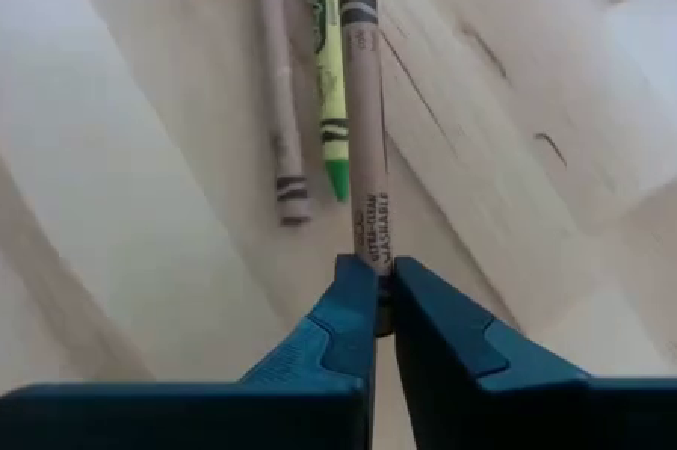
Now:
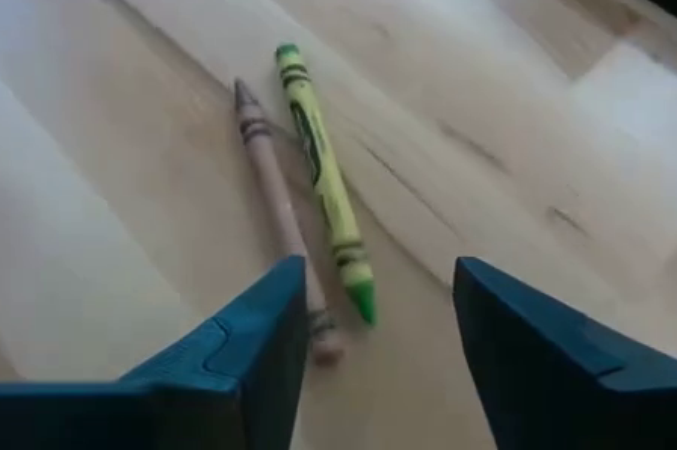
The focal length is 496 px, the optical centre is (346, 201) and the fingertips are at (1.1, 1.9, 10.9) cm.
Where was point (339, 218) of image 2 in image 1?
[332, 94]
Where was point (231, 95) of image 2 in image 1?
out of view
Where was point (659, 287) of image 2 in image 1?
[618, 232]
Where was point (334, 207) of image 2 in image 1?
[330, 82]
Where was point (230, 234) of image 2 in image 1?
[224, 87]
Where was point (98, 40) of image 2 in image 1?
out of view
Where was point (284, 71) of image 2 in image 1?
out of view
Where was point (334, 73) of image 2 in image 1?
out of view
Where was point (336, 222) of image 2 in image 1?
[329, 98]
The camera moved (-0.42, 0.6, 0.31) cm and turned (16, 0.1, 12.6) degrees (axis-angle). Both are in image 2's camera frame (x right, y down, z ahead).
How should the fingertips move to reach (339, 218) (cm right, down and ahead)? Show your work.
In image 1: (332, 94)
Lens distortion: small
Without the rotation = (332, 94) rotated by (-16, -0.1, -12.6) degrees = (324, 239)
Parallax in y = 239 - 218 = 21 px
Pixels from centre = 239 - 201 = 38 px
Depth = (focal length * move down - pixels from centre * move ahead) / parallax = (496 * 0.6 - 38 * 0.31) / 21 = (297.6 - 11.78) / 21 = 285.82 / 21 = 13.6 cm
Right of the camera = (x - centre x) * depth / focal length = (339 - 346) * 13.6 / 496 = -0.2 cm
Down from the camera = (y - centre y) * depth / focal length = (218 - 201) * 13.6 / 496 = 0.5 cm
Offset = (right, down, depth) - fingertips = (-0.2, 0.5, 13.6) - (1.1, 1.9, 10.9) = (-1.3, -1.4, 2.7) cm
Would closing now pinch that exact spot? no
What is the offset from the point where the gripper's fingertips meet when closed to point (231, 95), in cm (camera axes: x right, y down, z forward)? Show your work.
In image 1: out of view, so can't triangulate
Depth ≈ 16.1 cm
Right of the camera = (x - centre x) * depth / focal length = (231 - 346) * 16.1 / 496 = -3.7 cm
Down from the camera = (y - centre y) * depth / focal length = (95 - 201) * 16.1 / 496 = -3.4 cm
Offset = (right, down, depth) - fingertips = (-3.7, -3.4, 16.1) - (1.1, 1.9, 10.9) = (-4.8, -5.3, 5.2) cm
Would closing now pinch that exact spot? no
